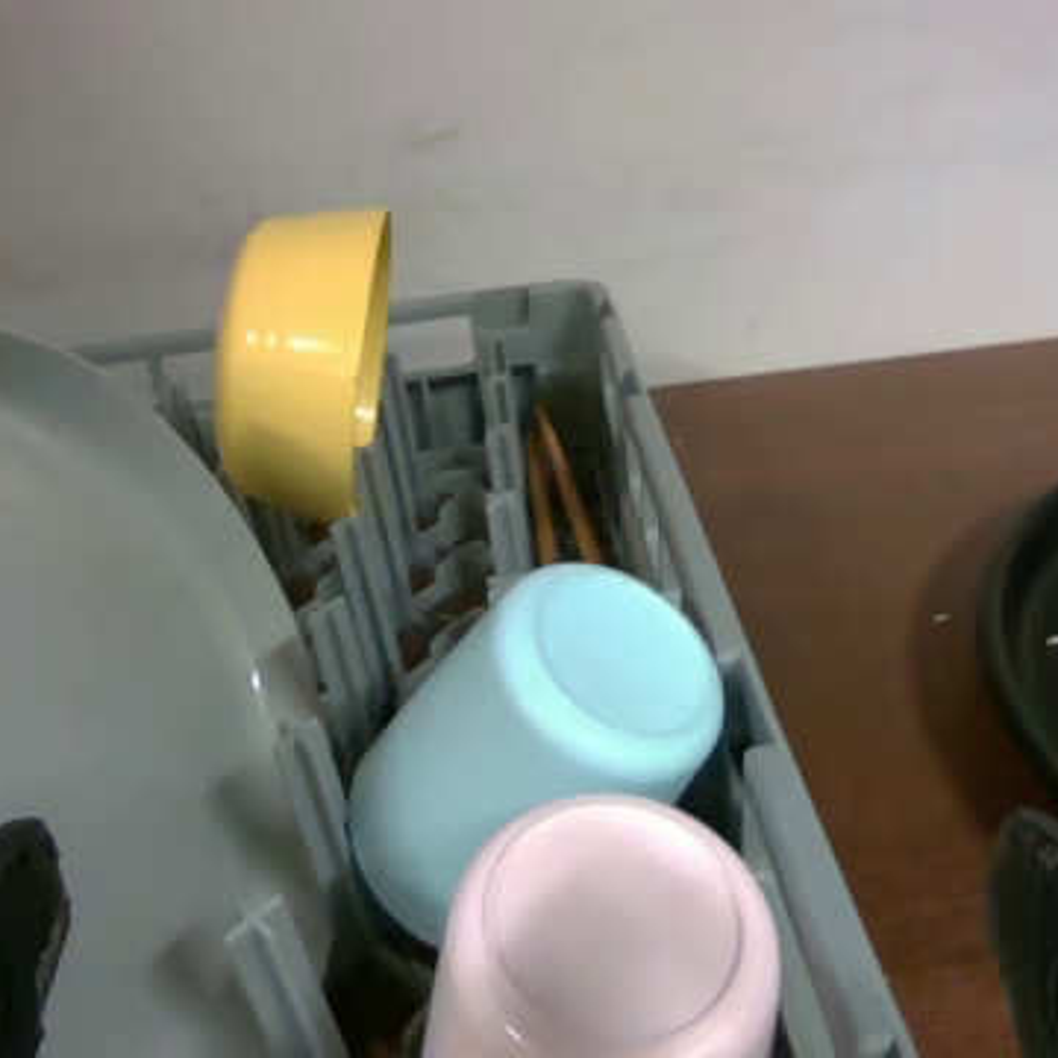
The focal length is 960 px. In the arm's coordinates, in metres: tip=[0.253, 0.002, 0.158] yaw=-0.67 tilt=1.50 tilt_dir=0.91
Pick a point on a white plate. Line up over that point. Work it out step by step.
White plate: at (4, 642)
Spot straight below the gripper: below the image
Offset right in the image ≈ -0.127 m
Offset up in the image ≈ 0.111 m
Image right, in the arm's axes = (cos(yaw), sin(yaw)) = (cos(-0.67), sin(-0.67)) = (0.784, -0.621)
Image up, in the arm's axes = (-sin(yaw), cos(yaw)) = (0.621, 0.784)
Move = offset right · image right + offset up · image up = -0.127 · (0.784, -0.621) + 0.111 · (0.621, 0.784) = (-0.031, 0.166) m
Goal = tip + move = (0.253, 0.002) + (-0.031, 0.166) = (0.222, 0.168) m
Distance to move = √((-0.031)² + 0.166²) = 0.169 m
Lined up before moving (within 0.02 m)? 0.169 ≥ 0.02, so no
